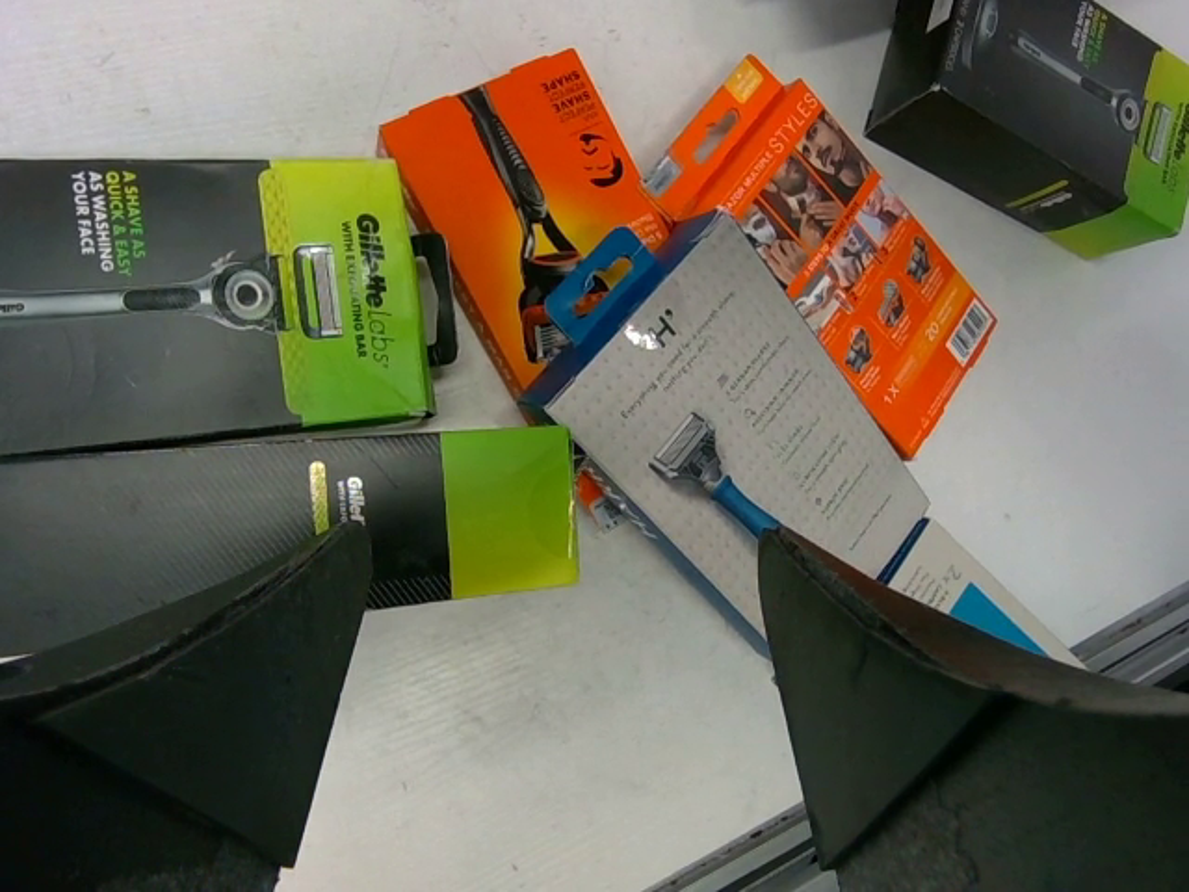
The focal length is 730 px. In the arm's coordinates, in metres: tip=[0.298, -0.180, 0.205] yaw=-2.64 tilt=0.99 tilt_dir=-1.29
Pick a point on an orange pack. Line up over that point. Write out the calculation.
Orange pack: at (766, 157)
Where the gripper would land: (487, 524)
Error right in the picture ≈ 0.138 m
Error up in the picture ≈ 0.171 m
Picture right, in the arm's axes = (cos(yaw), sin(yaw)) = (cos(-2.64), sin(-2.64)) = (-0.877, -0.481)
Picture up, in the arm's axes = (-sin(yaw), cos(yaw)) = (0.481, -0.877)
Move = error right × picture right + error up × picture up = 0.138 × (-0.877, -0.481) + 0.171 × (0.481, -0.877) = (-0.039, -0.216) m
Target = tip + move = (0.298, -0.180) + (-0.039, -0.216) = (0.259, -0.396) m
Distance to move = √((-0.039)² + (-0.216)²) = 0.219 m
Lined up to begin with (within 0.02 m)? 0.219 ≥ 0.02, so no
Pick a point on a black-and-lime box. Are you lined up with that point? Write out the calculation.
Black-and-lime box: at (188, 298)
Where the gripper would land: (487, 524)
Error right in the picture ≈ -0.099 m
Error up in the picture ≈ 0.076 m
Picture right, in the arm's axes = (cos(yaw), sin(yaw)) = (cos(-2.64), sin(-2.64)) = (-0.877, -0.481)
Picture up, in the arm's axes = (-sin(yaw), cos(yaw)) = (0.481, -0.877)
Move = error right × picture right + error up × picture up = -0.099 × (-0.877, -0.481) + 0.076 × (0.481, -0.877) = (0.123, -0.019) m
Target = tip + move = (0.298, -0.180) + (0.123, -0.019) = (0.421, -0.199) m
Distance to move = √(0.123² + (-0.019)²) = 0.124 m
Lined up (within 0.02 m)? 0.124 ≥ 0.02, so no
